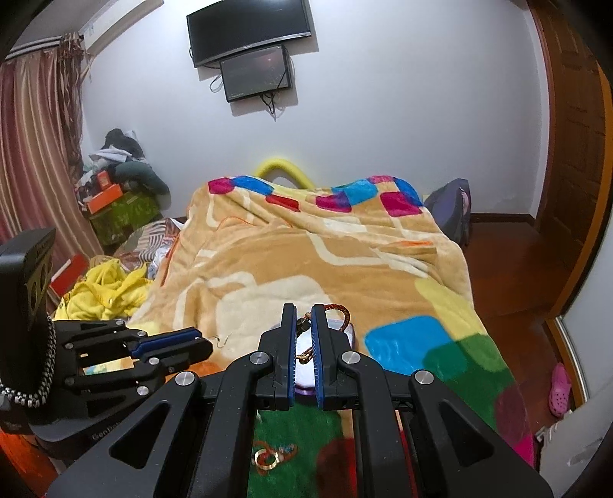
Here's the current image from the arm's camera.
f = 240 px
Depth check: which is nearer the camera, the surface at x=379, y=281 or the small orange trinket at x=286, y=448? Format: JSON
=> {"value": "small orange trinket at x=286, y=448"}
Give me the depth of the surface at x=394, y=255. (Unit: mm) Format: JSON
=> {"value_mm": 433}
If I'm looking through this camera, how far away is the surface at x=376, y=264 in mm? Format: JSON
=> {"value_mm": 380}
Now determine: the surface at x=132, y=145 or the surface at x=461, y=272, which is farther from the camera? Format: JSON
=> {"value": "surface at x=132, y=145"}
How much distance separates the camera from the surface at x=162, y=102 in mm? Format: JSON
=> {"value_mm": 1208}
